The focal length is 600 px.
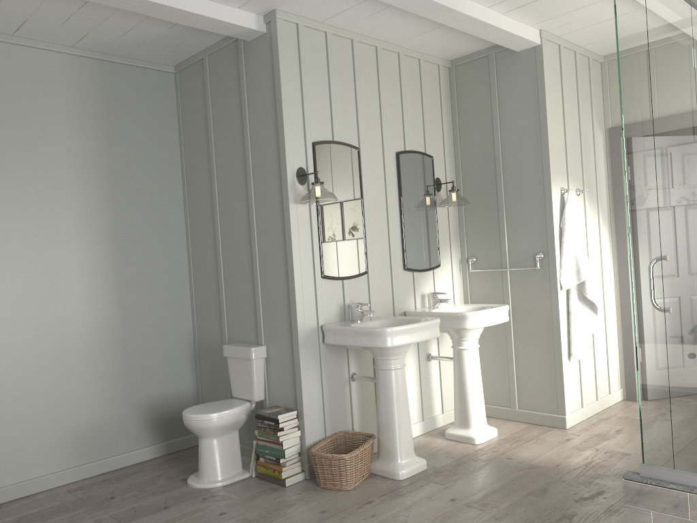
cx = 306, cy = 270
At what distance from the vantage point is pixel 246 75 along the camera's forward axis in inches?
149

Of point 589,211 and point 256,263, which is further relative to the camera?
point 589,211

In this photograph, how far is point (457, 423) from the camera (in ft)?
13.6

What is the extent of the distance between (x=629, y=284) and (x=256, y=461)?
10.7 ft

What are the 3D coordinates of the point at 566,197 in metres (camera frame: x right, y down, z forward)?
(1.88, -0.53, 4.35)

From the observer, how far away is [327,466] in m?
3.36

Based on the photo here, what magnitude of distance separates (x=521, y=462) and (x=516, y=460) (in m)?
0.04

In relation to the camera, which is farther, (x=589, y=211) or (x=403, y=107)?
(x=589, y=211)

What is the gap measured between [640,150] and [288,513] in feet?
7.62

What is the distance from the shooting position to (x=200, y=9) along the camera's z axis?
3308mm

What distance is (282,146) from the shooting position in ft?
11.7

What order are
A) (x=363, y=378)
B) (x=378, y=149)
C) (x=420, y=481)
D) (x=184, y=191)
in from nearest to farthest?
(x=420, y=481) → (x=363, y=378) → (x=378, y=149) → (x=184, y=191)

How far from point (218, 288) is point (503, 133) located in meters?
2.36

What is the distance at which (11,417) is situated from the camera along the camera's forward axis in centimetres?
358

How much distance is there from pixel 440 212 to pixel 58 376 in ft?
9.56

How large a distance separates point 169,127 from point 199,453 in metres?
2.29

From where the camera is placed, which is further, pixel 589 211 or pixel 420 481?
pixel 589 211

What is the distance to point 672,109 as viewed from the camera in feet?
6.50

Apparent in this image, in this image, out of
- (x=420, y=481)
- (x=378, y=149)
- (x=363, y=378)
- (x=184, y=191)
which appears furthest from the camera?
(x=184, y=191)

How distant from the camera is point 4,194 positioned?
11.8 feet

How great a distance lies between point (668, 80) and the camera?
198 centimetres

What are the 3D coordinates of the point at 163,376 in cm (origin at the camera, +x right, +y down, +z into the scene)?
(-101, 75, 426)

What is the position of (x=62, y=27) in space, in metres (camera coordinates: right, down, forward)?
(-1.45, -1.45, 3.58)
